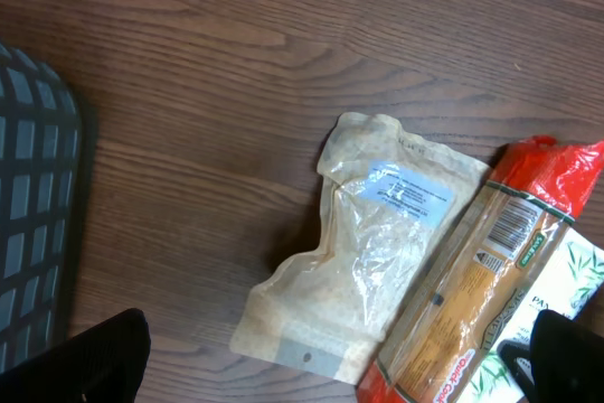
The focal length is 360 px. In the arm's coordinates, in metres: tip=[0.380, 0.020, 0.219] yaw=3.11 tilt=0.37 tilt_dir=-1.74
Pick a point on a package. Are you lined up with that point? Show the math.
Package: at (400, 183)
Where the gripper would land: (319, 220)
Gap right in the picture ≈ 0.062 m
Gap up in the picture ≈ 0.032 m
Picture right, in the arm's axes = (cos(yaw), sin(yaw)) = (cos(3.11), sin(3.11)) = (-1.000, 0.032)
Picture up, in the arm's axes = (-sin(yaw), cos(yaw)) = (-0.032, -1.000)
Move = gap right × picture right + gap up × picture up = 0.062 × (-1.000, 0.032) + 0.032 × (-0.032, -1.000) = (-0.063, -0.030) m
Target = tip + move = (0.380, 0.020) + (-0.063, -0.030) = (0.317, -0.010) m
Length of the move = √((-0.063)² + (-0.030)²) = 0.070 m
Lined up (within 0.02 m)? 0.070 ≥ 0.02, so no
